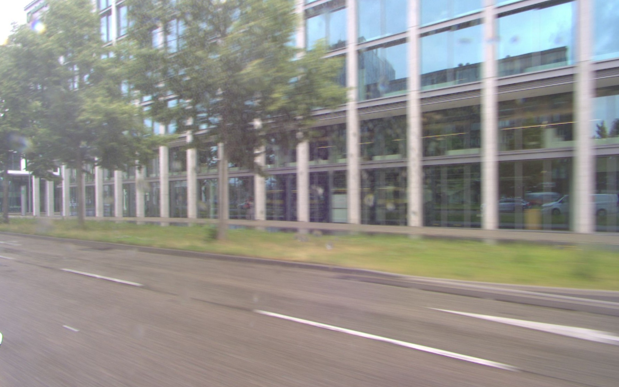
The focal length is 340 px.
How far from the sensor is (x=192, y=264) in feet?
27.5

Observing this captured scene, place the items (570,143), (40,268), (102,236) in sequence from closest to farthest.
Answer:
(40,268)
(102,236)
(570,143)

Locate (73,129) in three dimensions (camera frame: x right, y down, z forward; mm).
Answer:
(-11643, -3030, 16615)

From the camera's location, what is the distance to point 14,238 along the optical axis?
14.9 metres

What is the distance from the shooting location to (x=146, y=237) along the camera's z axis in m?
13.0

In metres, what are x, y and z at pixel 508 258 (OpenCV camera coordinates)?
(4.89, 1.55, 8.42)

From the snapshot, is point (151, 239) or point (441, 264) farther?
point (151, 239)

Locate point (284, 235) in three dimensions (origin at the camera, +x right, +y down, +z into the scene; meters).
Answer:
(-1.16, 1.83, 15.54)

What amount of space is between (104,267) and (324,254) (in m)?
5.43

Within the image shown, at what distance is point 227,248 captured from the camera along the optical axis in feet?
33.0

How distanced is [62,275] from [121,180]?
31.4 m

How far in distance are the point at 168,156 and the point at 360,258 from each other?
26.9 meters

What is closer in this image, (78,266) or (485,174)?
(78,266)

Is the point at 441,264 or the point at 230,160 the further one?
the point at 230,160

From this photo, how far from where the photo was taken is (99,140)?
15586 millimetres

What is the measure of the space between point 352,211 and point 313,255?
1266 centimetres

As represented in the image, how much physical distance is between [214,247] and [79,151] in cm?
1150

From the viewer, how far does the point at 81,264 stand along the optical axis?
827 cm

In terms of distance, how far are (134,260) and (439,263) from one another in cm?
776

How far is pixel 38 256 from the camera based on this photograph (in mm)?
9479

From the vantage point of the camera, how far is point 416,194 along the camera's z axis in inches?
756

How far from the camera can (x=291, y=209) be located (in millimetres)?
28404

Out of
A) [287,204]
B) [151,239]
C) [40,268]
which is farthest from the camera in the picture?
[287,204]
